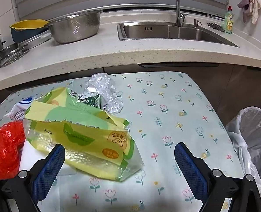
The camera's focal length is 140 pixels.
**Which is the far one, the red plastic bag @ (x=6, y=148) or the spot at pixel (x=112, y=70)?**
The spot at pixel (x=112, y=70)

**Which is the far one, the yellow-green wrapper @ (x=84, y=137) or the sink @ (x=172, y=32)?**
The sink

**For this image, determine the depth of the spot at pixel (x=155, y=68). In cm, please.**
39.5 centimeters

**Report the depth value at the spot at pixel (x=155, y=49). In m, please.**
0.356 meters

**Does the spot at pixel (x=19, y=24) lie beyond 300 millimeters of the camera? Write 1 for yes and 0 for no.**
1

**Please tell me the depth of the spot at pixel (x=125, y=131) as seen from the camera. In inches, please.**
5.4 inches

